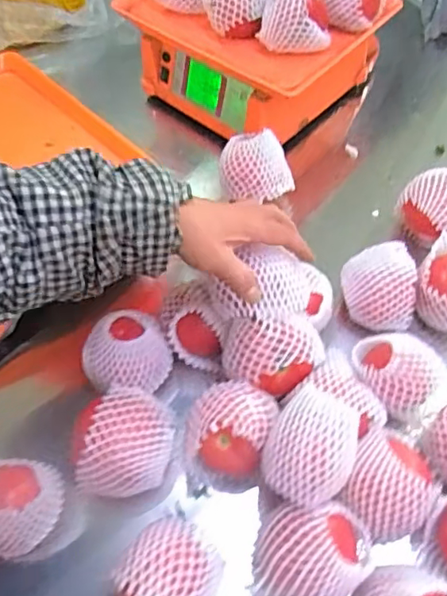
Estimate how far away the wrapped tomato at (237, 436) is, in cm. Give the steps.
Edge pixels: (231, 380), (231, 492)
True size ≈ 9.9 cm
Size in pixels = 492 − 380 = 112 px
Focal length ≈ 550 px
Depth = focal length × true size / size in pixels = 550 × 9.9 / 112 = 48.6 cm
